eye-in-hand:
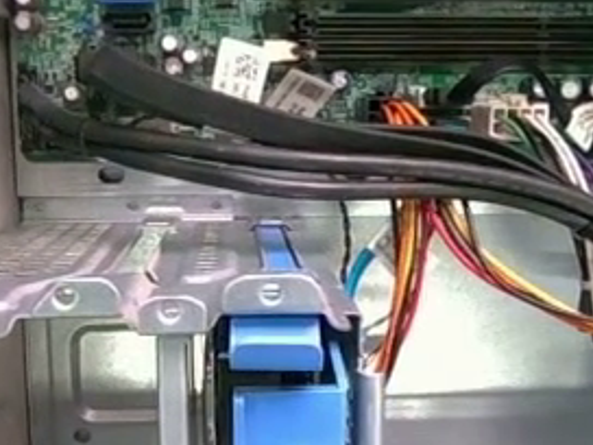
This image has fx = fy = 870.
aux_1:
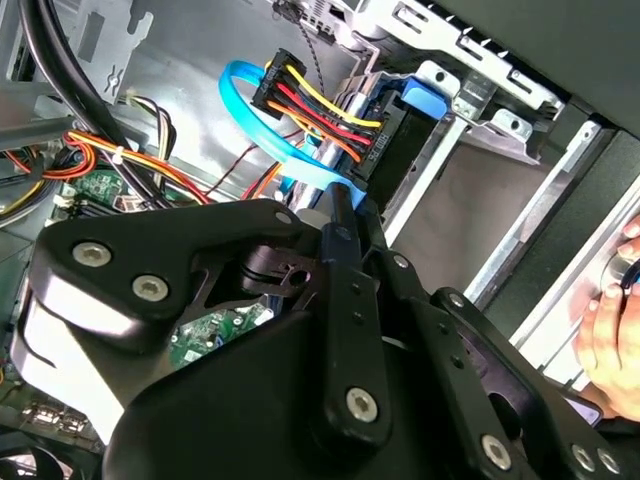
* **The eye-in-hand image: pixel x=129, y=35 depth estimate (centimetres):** 28.1
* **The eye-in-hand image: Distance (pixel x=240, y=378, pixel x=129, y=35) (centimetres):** 15.8
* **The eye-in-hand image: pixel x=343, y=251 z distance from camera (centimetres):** 25.8
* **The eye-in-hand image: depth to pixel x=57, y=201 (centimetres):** 29.8
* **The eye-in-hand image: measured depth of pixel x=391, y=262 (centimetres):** 25.3
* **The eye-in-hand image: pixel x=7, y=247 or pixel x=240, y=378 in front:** pixel x=240, y=378
